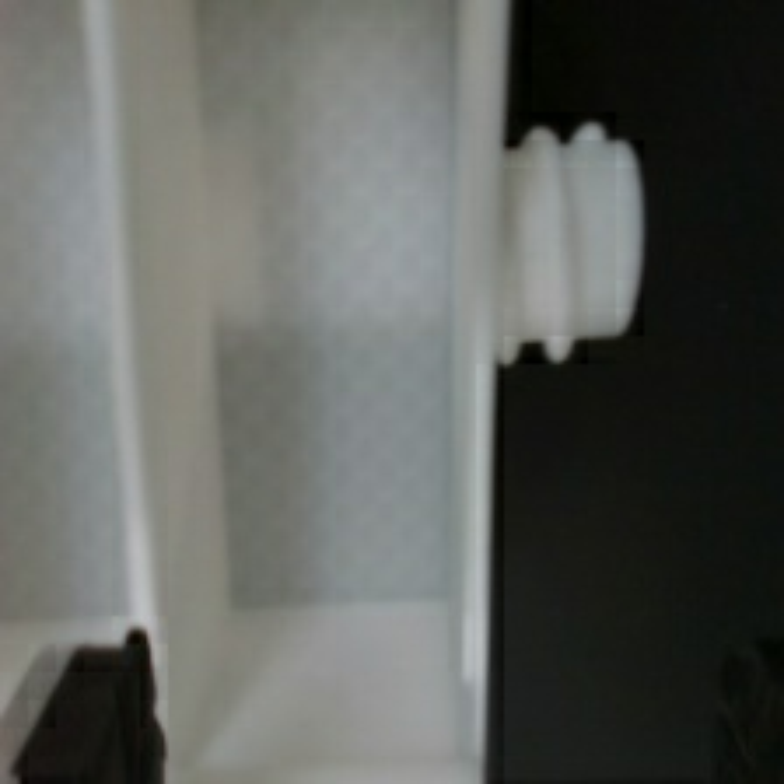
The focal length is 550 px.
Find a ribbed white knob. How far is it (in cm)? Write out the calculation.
Location: (579, 243)
Edge pixels: (505, 243), (642, 243)
Size in pixels = 642 - 505 = 137 px
True size ≈ 2.3 cm
Depth = focal length × true size / size in pixels = 550 × 2.3 / 137 = 9.2 cm
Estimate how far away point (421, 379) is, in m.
0.14
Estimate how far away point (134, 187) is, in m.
0.10
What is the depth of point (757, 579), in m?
0.15
